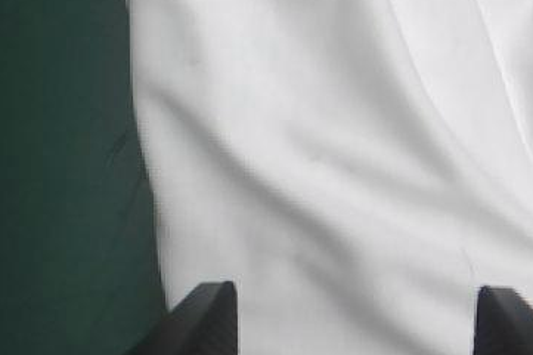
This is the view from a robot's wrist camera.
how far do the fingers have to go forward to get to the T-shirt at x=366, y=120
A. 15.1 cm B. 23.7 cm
A

